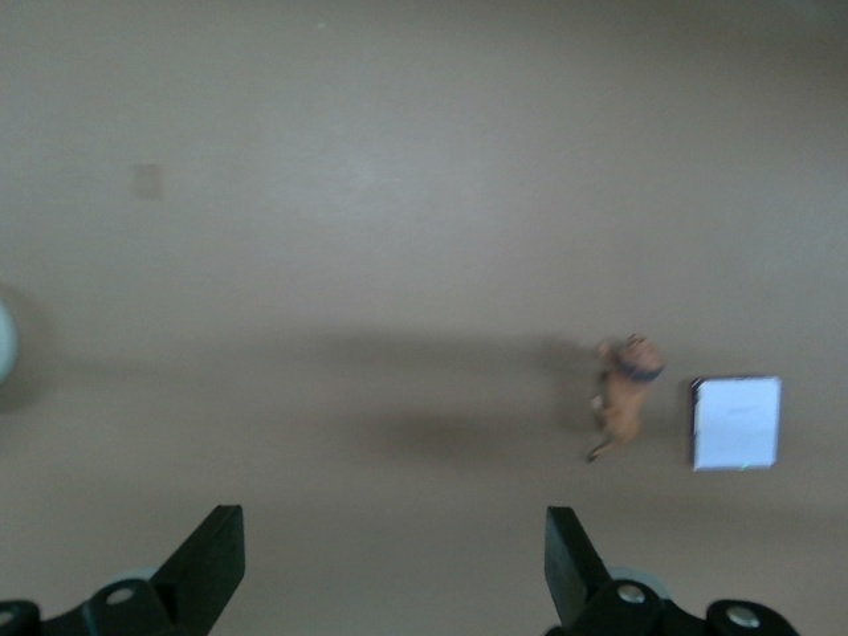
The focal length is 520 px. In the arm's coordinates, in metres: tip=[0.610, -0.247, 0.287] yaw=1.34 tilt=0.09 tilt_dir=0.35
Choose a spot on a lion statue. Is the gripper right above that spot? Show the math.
Lion statue: pixel (626, 396)
Spot straight below the gripper: (401, 341)
Error right in the image ≈ 0.185 m
Error up in the image ≈ -0.043 m
Image right, in the arm's axes = (cos(yaw), sin(yaw)) = (cos(1.34), sin(1.34)) = (0.229, 0.973)
Image up, in the arm's axes = (-sin(yaw), cos(yaw)) = (-0.973, 0.229)
Move = error right * image right + error up * image up = 0.185 * (0.229, 0.973) + (-0.043) * (-0.973, 0.229) = (0.084, 0.170) m
Goal = tip + move = (0.610, -0.247) + (0.084, 0.170) = (0.694, -0.077) m
Length of the move = sqrt(0.084^2 + 0.170^2) = 0.190 m
Lined up (within 0.02 m)? 0.190 >= 0.02, so no
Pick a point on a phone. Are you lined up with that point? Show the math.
Phone: pixel (737, 424)
Spot straight below the gripper: (401, 341)
Error right in the image ≈ 0.310 m
Error up in the image ≈ -0.086 m
Image right, in the arm's axes = (cos(yaw), sin(yaw)) = (cos(1.34), sin(1.34)) = (0.229, 0.973)
Image up, in the arm's axes = (-sin(yaw), cos(yaw)) = (-0.973, 0.229)
Move = error right * image right + error up * image up = 0.310 * (0.229, 0.973) + (-0.086) * (-0.973, 0.229) = (0.155, 0.282) m
Goal = tip + move = (0.610, -0.247) + (0.155, 0.282) = (0.765, 0.035) m
Length of the move = sqrt(0.155^2 + 0.282^2) = 0.322 m
Lined up (within 0.02 m)? 0.322 >= 0.02, so no
